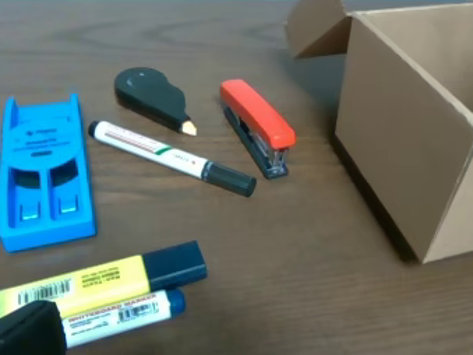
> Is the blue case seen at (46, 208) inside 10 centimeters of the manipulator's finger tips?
No.
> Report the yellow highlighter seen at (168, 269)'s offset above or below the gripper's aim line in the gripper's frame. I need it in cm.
down by 9.3
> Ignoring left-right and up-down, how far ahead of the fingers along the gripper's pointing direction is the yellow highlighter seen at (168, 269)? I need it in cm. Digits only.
13.4
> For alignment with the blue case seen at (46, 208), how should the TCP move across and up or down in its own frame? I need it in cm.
left by 13.6 and down by 7.3
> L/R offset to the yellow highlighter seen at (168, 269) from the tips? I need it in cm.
left by 5.6
